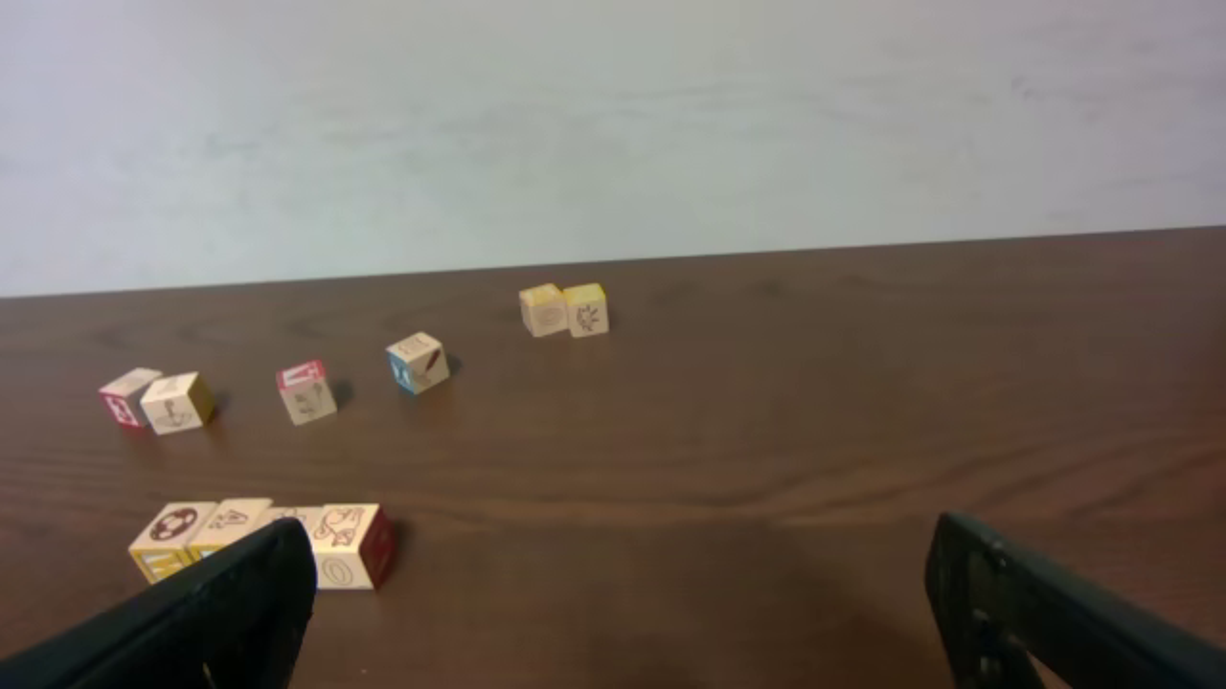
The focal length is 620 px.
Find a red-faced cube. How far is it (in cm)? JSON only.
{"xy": [125, 389], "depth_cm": 43.1}
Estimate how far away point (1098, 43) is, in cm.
49.3
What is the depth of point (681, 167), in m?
0.56
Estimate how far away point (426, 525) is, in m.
0.34
